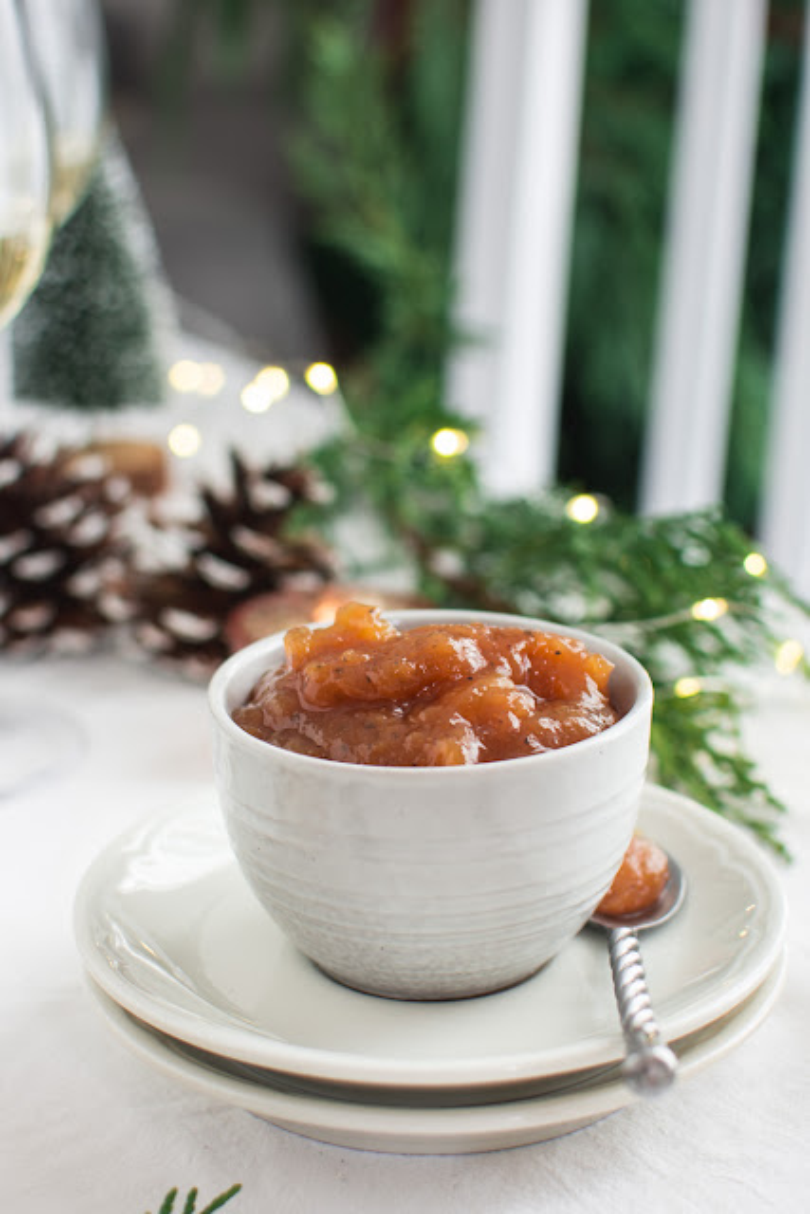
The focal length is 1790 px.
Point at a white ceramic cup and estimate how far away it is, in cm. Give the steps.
Location: (433, 837)
Opposite edges: (232, 845), (630, 829)
Apparent size = sqrt((630 - 232)^2 + (845 - 829)^2) = 398 px
True size ≈ 8.2 cm
Distance = focal length * true size / apparent size = 1790 * 8.2 / 398 = 36.9 cm
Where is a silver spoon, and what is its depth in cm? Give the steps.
Location: (634, 991)
Opposite edges: (644, 1095), (668, 856)
Apparent size = sqrt((668 - 644)^2 + (1095 - 856)^2) = 240 px
True size ≈ 4.6 cm
Distance = focal length * true size / apparent size = 1790 * 4.6 / 240 = 34.3 cm
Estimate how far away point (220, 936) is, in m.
0.405
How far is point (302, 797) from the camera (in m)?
0.363
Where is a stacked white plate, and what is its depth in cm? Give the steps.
Location: (406, 1049)
Opposite edges: (93, 993), (771, 998)
Apparent size = sqrt((771 - 93)^2 + (998 - 993)^2) = 678 px
True size ≈ 14.0 cm
Distance = focal length * true size / apparent size = 1790 * 14.0 / 678 = 37.0 cm
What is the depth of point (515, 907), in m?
0.366
